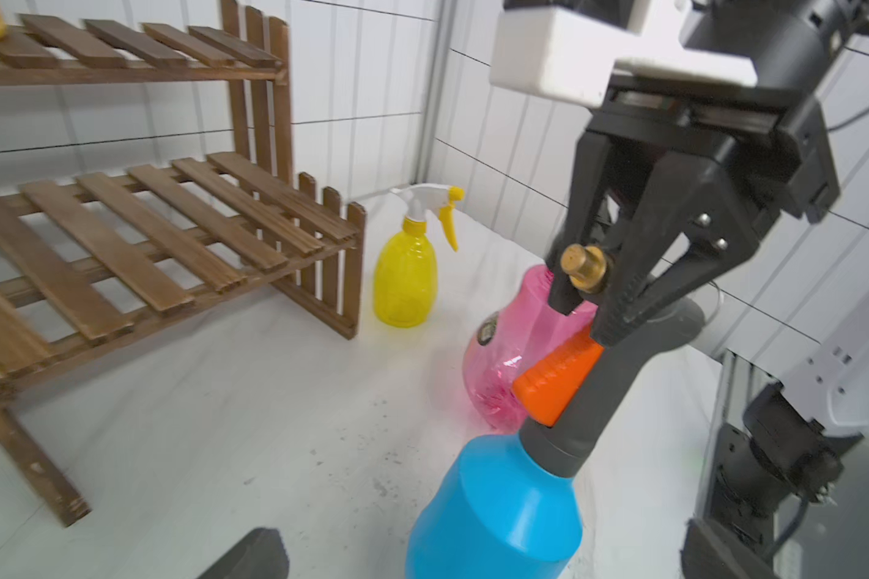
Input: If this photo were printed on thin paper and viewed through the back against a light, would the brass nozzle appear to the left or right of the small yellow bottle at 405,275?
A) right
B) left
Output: B
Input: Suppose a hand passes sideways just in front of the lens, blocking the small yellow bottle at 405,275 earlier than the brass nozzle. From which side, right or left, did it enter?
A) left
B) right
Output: A
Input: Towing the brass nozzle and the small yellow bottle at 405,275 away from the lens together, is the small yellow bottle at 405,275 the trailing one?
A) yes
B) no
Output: B
